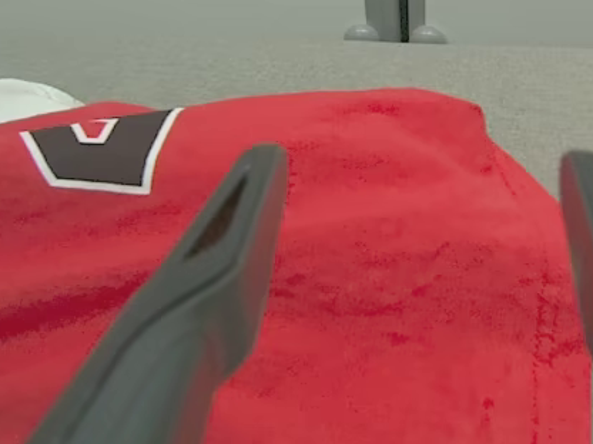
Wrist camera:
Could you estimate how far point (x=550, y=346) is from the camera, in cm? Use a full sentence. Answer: Relative to the camera, point (x=550, y=346) sits at a depth of 19.8 cm.
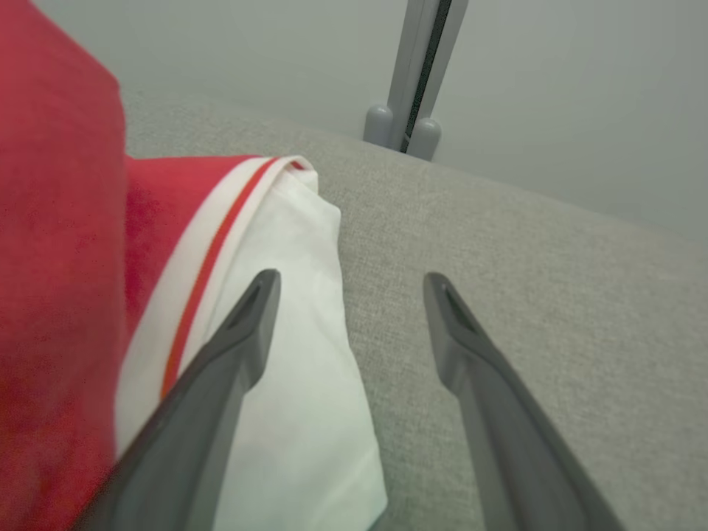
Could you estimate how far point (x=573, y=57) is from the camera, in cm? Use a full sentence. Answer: Relative to the camera, point (x=573, y=57) sits at a depth of 38.6 cm.
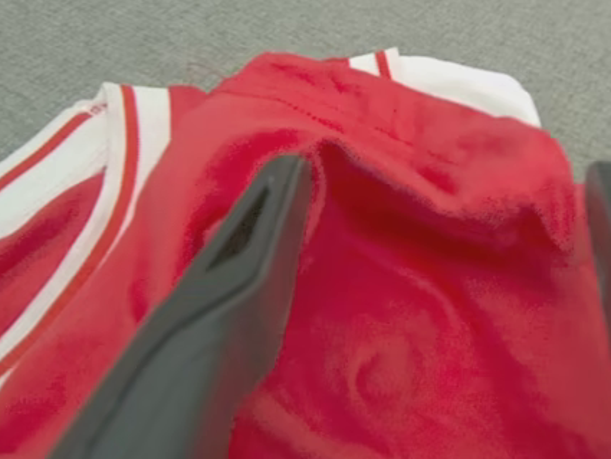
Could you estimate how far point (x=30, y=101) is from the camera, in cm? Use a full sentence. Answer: Relative to the camera, point (x=30, y=101) sits at a depth of 24.0 cm.
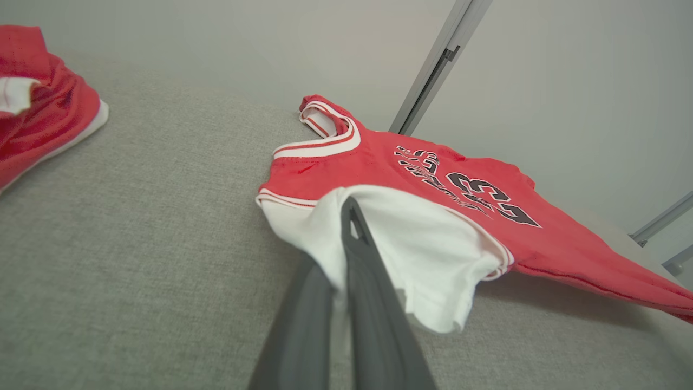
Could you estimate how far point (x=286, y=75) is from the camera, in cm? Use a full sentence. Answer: Relative to the camera, point (x=286, y=75) sits at a depth of 59.6 cm.
